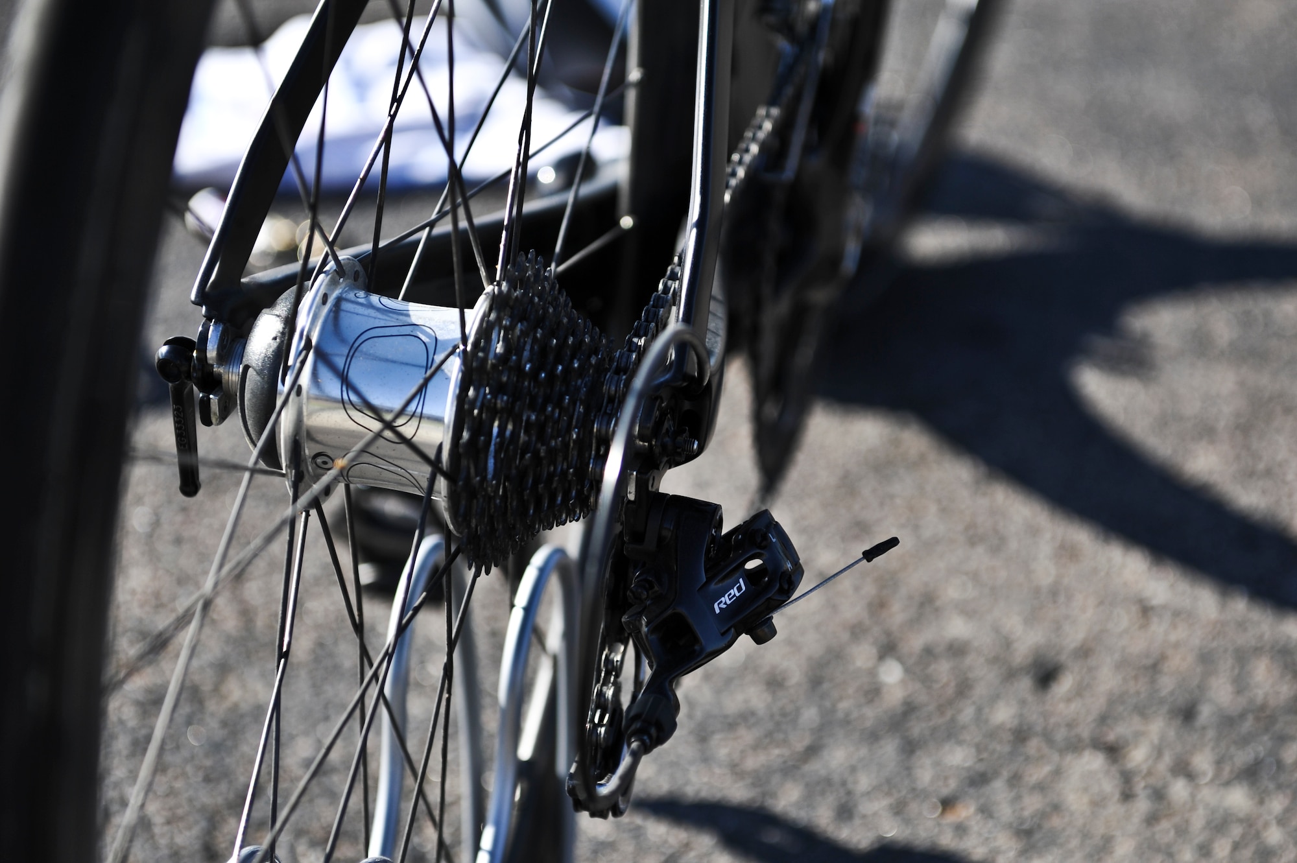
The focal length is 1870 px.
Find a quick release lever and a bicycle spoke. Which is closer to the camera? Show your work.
Quick release lever: pixel (181, 407), depth ≈ 65.7 cm
Bicycle spoke: pixel (369, 661), depth ≈ 80.2 cm
Compare the depths: 65.7 < 80.2
Answer: quick release lever
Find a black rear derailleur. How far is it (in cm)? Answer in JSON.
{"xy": [699, 598], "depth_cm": 68.2}
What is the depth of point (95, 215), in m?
0.507
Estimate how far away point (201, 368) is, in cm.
65.9
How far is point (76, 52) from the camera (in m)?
0.509
